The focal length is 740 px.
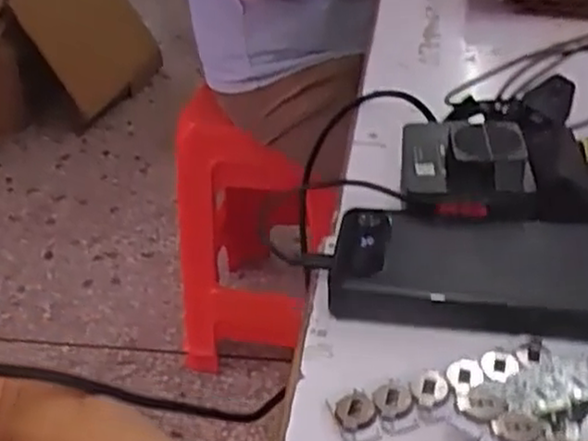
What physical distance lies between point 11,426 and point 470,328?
21.6 cm

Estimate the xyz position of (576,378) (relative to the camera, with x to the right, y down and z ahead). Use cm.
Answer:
(12.4, 6.9, 32.2)

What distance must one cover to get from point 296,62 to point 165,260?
89.8 cm

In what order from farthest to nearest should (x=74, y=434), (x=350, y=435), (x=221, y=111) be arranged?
(x=221, y=111), (x=350, y=435), (x=74, y=434)

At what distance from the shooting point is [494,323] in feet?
1.19

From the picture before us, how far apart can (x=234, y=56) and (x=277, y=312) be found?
0.49 metres

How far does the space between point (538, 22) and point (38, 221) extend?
1553 millimetres

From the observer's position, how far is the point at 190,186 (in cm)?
127.3

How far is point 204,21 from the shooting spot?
3.460 ft

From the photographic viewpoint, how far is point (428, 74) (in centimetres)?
63.8

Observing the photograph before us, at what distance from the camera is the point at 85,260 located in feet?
5.96

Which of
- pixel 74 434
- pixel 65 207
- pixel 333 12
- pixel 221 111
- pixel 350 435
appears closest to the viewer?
pixel 74 434

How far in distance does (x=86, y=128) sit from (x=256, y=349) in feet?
4.09

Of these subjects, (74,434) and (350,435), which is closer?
(74,434)

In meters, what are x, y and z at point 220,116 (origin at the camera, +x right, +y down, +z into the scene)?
(-0.113, -0.161, 1.133)

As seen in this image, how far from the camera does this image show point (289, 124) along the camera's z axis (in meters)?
1.03

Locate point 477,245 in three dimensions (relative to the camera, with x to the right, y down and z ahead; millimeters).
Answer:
(98, 13, 392)

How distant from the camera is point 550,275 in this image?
368 millimetres

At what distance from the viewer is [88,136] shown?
7.713ft

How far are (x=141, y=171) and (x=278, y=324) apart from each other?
98.5 cm

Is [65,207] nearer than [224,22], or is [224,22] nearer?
[224,22]

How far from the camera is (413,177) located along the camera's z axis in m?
0.43

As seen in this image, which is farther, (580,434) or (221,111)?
(221,111)
